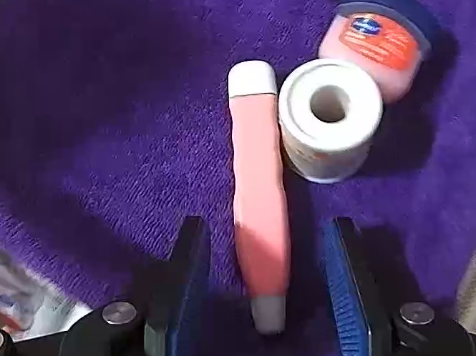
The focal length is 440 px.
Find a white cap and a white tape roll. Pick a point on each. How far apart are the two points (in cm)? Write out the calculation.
White cap: at (248, 78), depth ~ 14.6 cm
White tape roll: at (328, 101), depth ~ 12.5 cm
Offset in the image plane ~ 2.5 cm
Depth offset = 14.6 - 12.5 = 2.1 cm
Straight-line distance = sqrt(offset in the image plane**2 + depth offset**2) = sqrt(2.5**2 + 2.1**2) = 3.3 cm
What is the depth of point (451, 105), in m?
0.138
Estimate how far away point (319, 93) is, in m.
0.124
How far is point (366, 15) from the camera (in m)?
0.144
